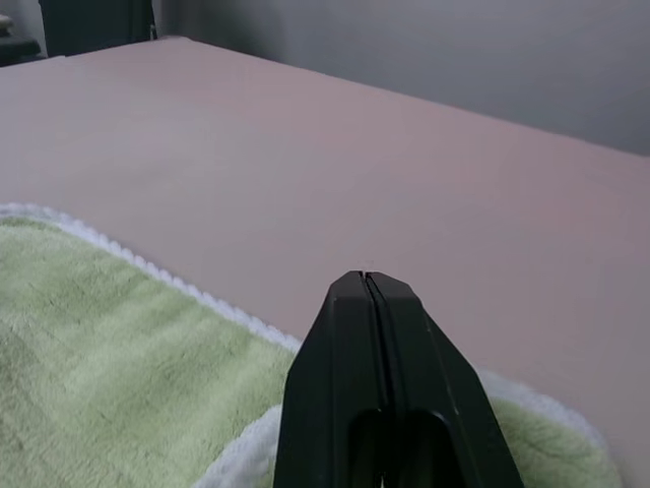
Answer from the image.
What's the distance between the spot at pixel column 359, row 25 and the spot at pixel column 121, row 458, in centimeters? 86.6 centimeters
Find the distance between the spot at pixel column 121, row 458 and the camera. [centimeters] 13.4 centimeters
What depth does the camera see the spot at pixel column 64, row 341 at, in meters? 0.177 meters
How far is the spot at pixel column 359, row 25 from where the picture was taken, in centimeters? 81.3 centimeters
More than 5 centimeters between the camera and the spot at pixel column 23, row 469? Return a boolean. true
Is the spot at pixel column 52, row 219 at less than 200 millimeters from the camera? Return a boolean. false
